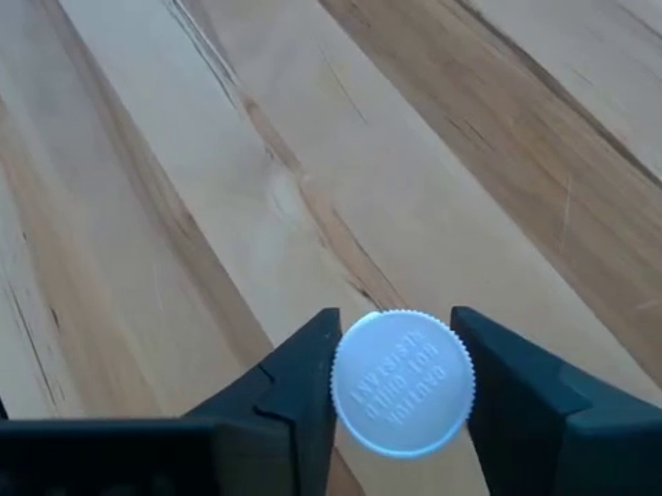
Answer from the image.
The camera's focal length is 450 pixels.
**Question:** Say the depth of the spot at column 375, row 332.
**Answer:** 84 millimetres

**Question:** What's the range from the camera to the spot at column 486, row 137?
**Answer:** 154 millimetres

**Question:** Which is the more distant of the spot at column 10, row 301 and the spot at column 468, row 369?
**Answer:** the spot at column 10, row 301

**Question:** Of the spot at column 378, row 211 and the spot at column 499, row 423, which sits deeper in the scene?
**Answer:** the spot at column 378, row 211

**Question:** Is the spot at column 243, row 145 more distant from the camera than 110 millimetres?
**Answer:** yep

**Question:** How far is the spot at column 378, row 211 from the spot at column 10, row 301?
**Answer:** 147 millimetres

